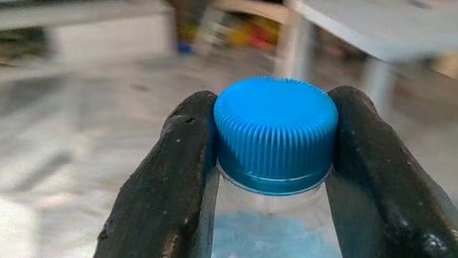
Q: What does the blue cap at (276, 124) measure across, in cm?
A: 2.6 cm.
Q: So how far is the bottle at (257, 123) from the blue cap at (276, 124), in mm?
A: 4 mm.
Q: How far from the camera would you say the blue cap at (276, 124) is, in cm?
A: 7.8 cm.
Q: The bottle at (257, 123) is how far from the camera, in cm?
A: 7.8 cm.
